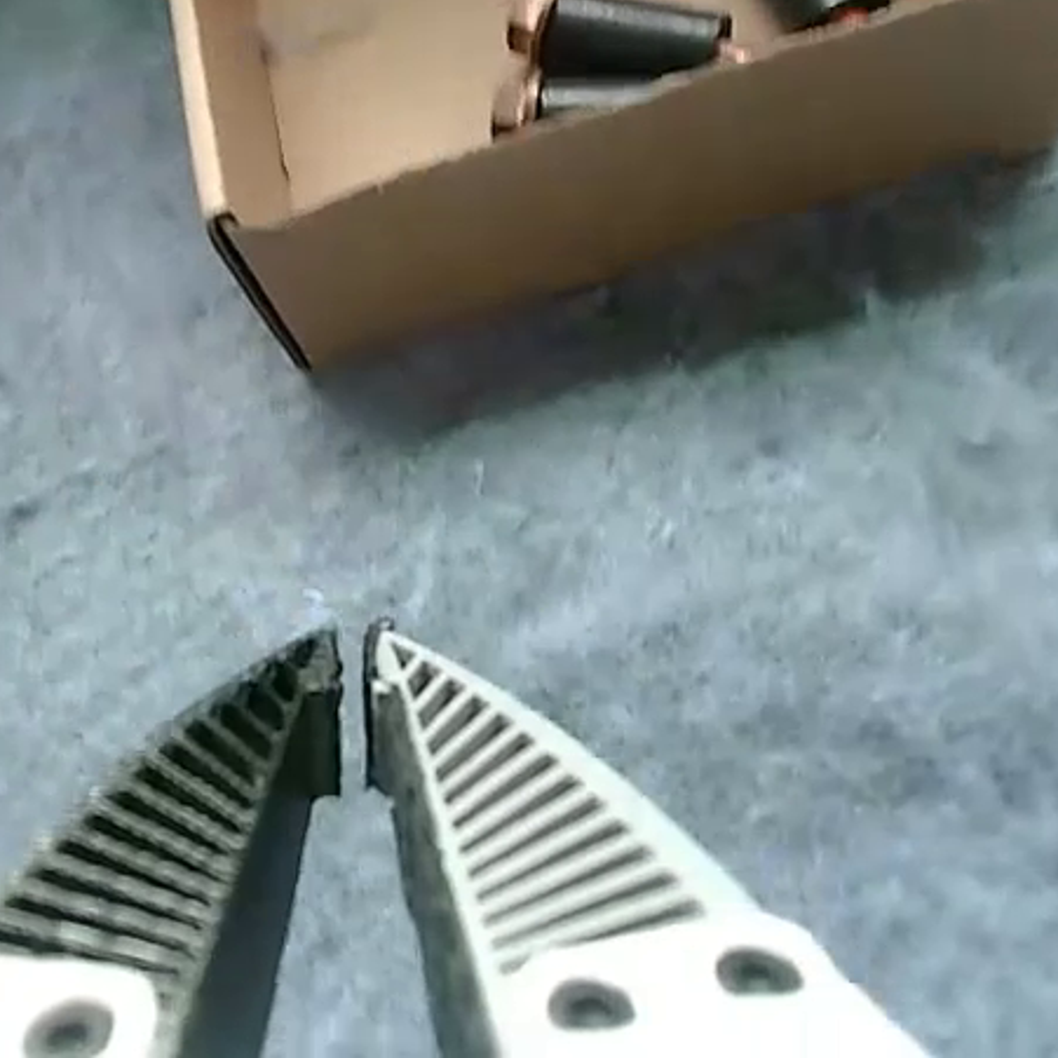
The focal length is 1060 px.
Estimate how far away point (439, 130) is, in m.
0.232
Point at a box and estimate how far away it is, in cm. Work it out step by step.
Location: (634, 179)
Opposite edges: (191, 151), (1035, 151)
Apparent size = 1035 - 191 = 844 px
Actual size ≈ 15.2 cm
Distance from the camera = focal length · actual size / apparent size = 1060 · 15.2 / 844 = 19.1 cm
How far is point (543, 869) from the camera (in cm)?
8.8
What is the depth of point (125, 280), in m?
0.239
